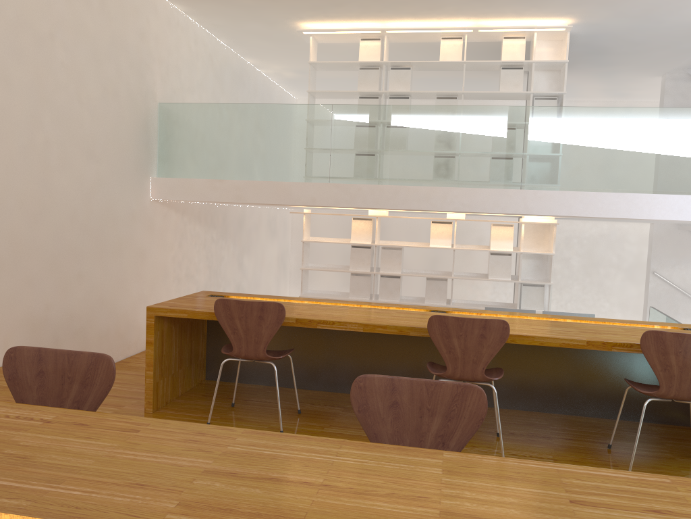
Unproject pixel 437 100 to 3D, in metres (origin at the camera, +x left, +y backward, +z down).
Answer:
(-1.04, -6.78, -1.80)

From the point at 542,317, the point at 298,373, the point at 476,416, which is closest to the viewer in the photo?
the point at 476,416

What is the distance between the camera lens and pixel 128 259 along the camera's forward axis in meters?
5.76

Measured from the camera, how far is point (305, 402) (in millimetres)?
3682

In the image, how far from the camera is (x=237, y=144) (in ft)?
19.7

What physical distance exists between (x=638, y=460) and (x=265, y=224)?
755 centimetres

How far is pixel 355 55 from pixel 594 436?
20.1 feet

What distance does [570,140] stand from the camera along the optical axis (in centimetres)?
544

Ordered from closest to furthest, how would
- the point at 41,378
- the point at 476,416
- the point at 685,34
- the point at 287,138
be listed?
the point at 476,416, the point at 41,378, the point at 287,138, the point at 685,34

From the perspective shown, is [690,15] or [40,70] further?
[690,15]

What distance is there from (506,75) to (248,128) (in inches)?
115

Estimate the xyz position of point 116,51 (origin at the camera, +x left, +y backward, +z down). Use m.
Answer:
(2.05, -5.37, -1.86)

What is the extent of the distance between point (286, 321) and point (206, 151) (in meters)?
3.41

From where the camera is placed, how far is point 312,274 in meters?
11.4

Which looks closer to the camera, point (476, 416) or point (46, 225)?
point (476, 416)

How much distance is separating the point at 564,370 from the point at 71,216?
3.91m

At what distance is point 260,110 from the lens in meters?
5.95

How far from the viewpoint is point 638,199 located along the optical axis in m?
5.27

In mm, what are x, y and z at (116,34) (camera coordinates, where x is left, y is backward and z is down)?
(2048, -5349, -2011)

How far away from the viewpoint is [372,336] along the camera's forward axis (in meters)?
3.85

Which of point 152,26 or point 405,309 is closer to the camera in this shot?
point 405,309

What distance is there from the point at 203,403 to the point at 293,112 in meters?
3.28

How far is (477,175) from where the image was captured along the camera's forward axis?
5609 mm
